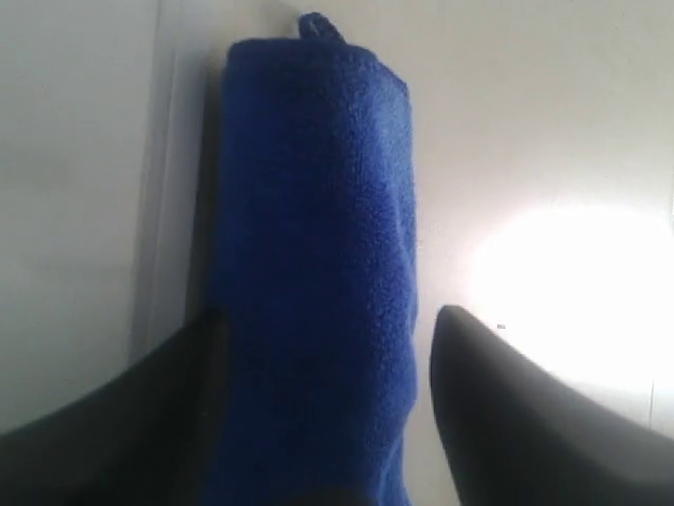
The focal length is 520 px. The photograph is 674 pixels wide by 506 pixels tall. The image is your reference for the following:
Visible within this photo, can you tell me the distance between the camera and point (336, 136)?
128 mm

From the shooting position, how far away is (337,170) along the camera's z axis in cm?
12.8

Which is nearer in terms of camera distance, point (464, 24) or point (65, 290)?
point (65, 290)

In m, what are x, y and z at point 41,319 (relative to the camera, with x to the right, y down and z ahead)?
(-0.068, 0.021, 0.121)

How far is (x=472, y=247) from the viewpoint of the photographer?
251mm

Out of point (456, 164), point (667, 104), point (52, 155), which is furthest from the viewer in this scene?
point (667, 104)

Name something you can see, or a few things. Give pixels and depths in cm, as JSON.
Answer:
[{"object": "blue cloth", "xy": [316, 170], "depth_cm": 12.7}]

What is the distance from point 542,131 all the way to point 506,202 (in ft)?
0.193

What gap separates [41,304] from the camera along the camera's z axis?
12.1 cm

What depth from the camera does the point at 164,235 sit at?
143mm

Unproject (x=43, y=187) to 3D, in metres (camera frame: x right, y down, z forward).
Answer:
(-0.067, -0.010, 0.120)

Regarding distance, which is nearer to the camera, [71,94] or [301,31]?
[71,94]

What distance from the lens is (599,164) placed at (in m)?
0.362

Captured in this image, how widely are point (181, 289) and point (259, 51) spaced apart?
0.068 m

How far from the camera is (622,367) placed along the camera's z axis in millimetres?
408

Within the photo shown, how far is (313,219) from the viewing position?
0.415ft

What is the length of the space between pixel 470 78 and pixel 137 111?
16.4 centimetres

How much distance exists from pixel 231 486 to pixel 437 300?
133mm
